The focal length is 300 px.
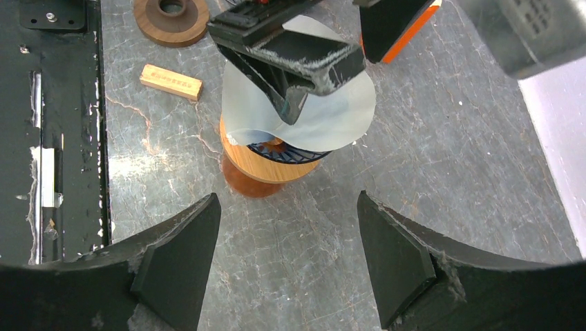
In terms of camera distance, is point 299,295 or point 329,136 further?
point 299,295

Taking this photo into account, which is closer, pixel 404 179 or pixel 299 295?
pixel 299 295

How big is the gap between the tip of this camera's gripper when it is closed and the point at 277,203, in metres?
0.252

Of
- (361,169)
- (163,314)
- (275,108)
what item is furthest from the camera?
(361,169)

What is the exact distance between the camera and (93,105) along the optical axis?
0.372m

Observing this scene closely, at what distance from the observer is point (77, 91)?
0.372m

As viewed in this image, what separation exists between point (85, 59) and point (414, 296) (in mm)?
461

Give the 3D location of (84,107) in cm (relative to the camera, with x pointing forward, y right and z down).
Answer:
(37.0, -25.9, -7.3)

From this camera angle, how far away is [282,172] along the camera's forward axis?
0.855ft

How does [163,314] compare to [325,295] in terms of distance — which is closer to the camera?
[163,314]

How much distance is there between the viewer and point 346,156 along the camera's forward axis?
1.442 feet

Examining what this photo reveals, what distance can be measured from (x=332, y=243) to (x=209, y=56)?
12.41 inches

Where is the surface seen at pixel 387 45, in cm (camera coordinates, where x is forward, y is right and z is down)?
(22.0, 7.1, -9.0)

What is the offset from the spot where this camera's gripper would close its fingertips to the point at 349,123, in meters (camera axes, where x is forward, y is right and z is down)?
(0.062, 0.042, -0.047)

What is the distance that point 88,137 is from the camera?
363 mm

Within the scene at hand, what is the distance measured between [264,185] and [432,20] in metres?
0.459

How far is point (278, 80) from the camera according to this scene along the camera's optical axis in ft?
0.567

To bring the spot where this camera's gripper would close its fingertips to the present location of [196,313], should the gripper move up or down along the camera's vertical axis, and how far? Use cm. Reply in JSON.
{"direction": "down", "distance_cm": 3.9}

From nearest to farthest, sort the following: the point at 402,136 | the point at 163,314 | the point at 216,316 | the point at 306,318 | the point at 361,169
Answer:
the point at 163,314 → the point at 216,316 → the point at 306,318 → the point at 361,169 → the point at 402,136

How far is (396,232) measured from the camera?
3.72 inches

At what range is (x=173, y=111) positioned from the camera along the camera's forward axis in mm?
395

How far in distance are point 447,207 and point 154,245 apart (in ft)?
1.544

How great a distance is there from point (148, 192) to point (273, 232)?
0.163 metres

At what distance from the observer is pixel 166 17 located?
1.343 feet

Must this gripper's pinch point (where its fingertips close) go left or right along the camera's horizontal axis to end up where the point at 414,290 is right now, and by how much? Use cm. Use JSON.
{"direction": "right", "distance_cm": 3.5}

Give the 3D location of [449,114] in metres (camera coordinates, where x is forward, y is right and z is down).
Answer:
(0.506, 0.269, -0.088)

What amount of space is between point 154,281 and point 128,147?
342 mm
